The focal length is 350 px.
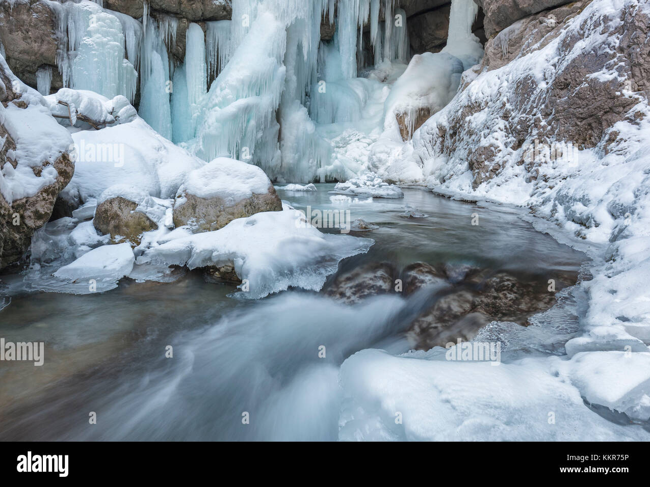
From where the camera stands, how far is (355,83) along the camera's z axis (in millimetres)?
17150

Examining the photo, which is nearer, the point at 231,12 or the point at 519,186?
the point at 519,186

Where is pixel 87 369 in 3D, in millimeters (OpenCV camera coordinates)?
(-1479, 784, 2205)

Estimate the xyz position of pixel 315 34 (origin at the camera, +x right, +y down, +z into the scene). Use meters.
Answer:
(-0.37, -8.31, 14.13)

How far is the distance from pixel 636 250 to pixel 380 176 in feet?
39.2

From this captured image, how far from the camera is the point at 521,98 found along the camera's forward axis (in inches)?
325

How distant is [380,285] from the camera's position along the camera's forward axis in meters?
3.56

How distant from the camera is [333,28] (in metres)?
16.5

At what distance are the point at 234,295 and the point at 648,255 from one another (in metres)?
3.55

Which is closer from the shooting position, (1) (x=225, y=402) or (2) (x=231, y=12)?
(1) (x=225, y=402)

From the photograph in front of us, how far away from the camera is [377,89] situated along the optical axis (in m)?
17.3

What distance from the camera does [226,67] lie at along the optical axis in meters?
12.1

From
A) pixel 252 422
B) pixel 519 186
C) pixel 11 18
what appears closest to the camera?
pixel 252 422

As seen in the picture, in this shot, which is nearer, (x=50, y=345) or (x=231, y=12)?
(x=50, y=345)

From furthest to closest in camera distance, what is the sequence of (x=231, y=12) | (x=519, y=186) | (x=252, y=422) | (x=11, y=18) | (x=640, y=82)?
(x=231, y=12) > (x=11, y=18) > (x=519, y=186) > (x=640, y=82) > (x=252, y=422)

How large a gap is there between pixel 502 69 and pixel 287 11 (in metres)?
7.46

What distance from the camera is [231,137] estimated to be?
39.6 ft

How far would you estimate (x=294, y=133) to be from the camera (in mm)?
14578

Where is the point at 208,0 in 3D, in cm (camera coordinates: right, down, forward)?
(-403, -839, 1223)

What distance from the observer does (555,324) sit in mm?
2491

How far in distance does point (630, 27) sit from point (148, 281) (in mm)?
8407
